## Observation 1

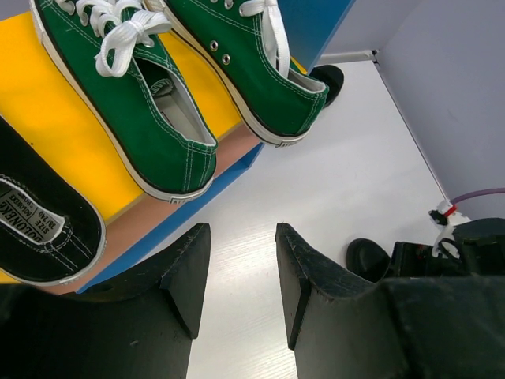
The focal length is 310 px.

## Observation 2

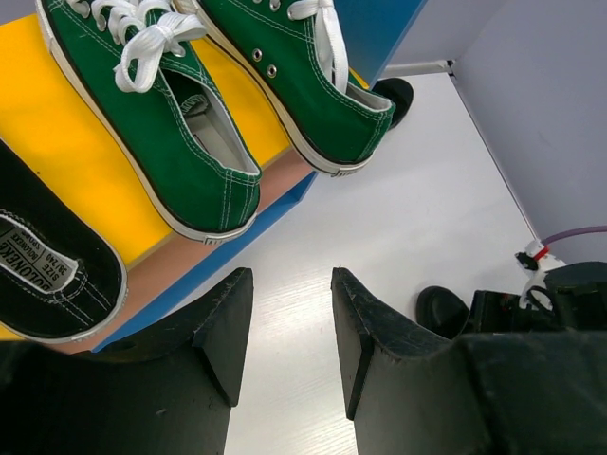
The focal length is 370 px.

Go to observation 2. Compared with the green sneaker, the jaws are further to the right in the image.
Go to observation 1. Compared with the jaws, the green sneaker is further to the left in the image.
